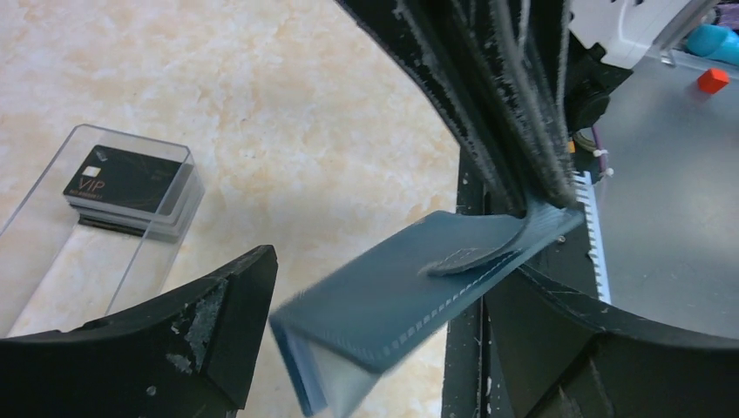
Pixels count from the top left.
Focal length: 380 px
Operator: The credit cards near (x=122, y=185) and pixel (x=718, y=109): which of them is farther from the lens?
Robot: Pixel (x=718, y=109) lies farther out.
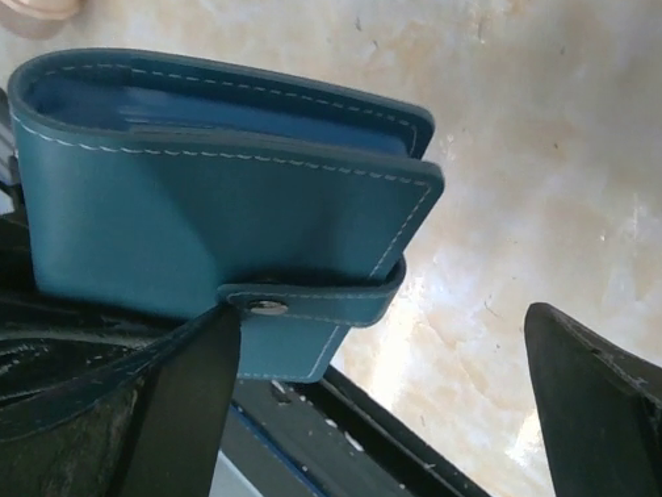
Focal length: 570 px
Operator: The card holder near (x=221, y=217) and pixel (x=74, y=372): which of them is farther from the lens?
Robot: Pixel (x=74, y=372) lies farther out.
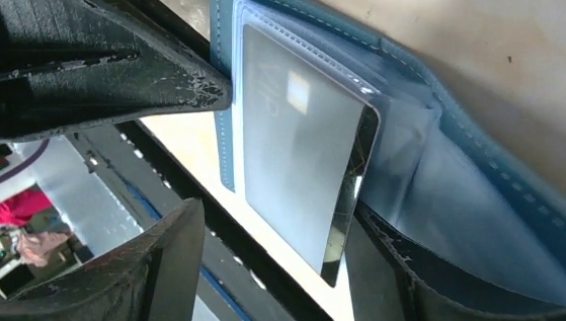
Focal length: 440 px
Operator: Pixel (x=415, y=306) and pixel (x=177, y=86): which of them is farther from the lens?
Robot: Pixel (x=177, y=86) lies farther out.
